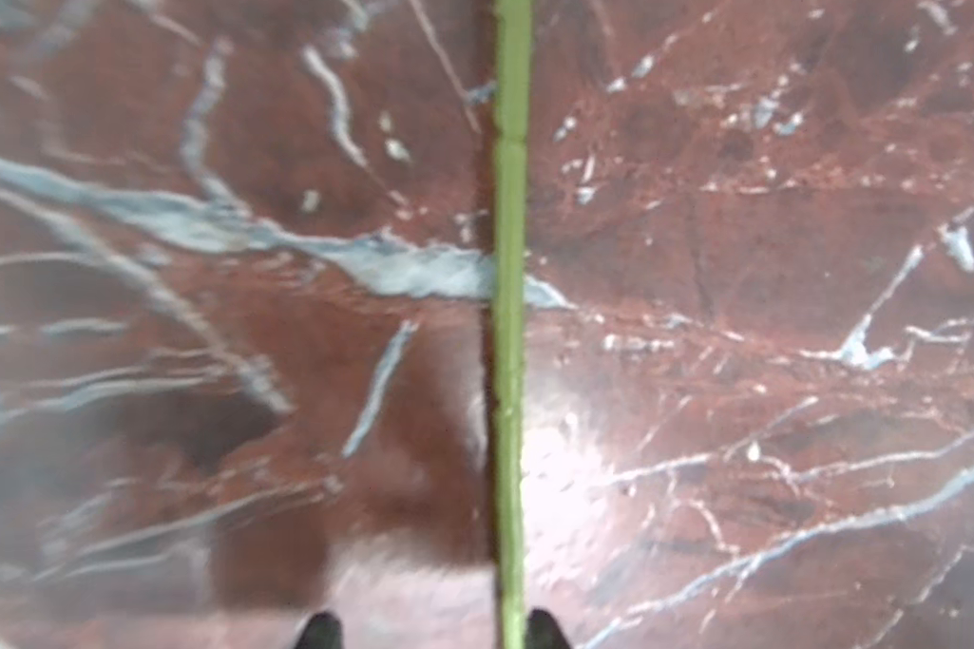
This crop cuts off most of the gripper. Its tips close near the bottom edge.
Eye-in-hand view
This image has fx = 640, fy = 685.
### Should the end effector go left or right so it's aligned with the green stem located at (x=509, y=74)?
right

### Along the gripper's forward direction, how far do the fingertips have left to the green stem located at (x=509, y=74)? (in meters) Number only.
0.023

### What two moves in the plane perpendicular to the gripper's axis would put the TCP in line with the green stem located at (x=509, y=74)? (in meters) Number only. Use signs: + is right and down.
(0.010, -0.072)

